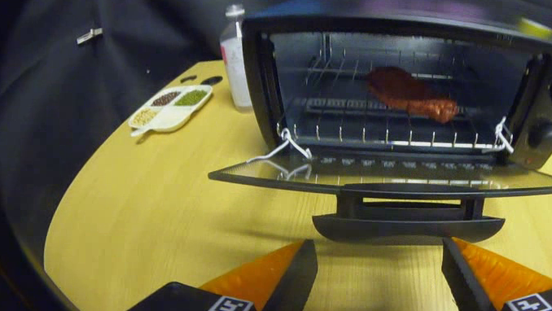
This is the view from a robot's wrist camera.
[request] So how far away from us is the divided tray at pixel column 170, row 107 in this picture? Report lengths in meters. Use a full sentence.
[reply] The z-distance from the camera to the divided tray at pixel column 170, row 107 is 0.479 m.
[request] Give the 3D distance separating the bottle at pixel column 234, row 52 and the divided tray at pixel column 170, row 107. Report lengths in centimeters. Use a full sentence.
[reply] The segment joining the bottle at pixel column 234, row 52 and the divided tray at pixel column 170, row 107 has a length of 19.1 cm.
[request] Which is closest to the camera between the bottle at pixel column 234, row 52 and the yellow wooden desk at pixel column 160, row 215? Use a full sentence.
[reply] The bottle at pixel column 234, row 52 and the yellow wooden desk at pixel column 160, row 215 differ in depth, and the closer of them is the yellow wooden desk.
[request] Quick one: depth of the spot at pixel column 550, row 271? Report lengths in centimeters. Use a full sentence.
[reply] The range from the camera to the spot at pixel column 550, row 271 is 12.2 cm.
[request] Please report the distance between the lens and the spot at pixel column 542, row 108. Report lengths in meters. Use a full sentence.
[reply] Measured from the camera, the spot at pixel column 542, row 108 is 0.145 m away.
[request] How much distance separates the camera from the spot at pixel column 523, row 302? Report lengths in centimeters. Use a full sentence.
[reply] The spot at pixel column 523, row 302 appears at a camera distance of 4.6 cm.
